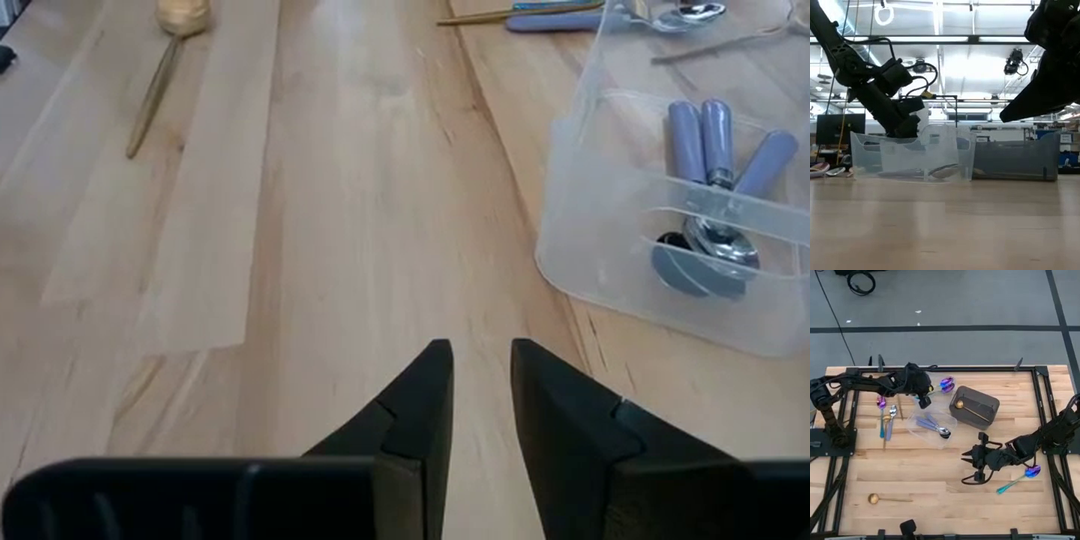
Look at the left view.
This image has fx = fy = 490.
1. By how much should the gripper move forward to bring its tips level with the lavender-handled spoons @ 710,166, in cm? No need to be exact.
Roughly 17 centimeters ahead of the tips.
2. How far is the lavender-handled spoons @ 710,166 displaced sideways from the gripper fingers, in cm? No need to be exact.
Roughly 13 centimeters right for the lavender-handled spoons @ 710,166.
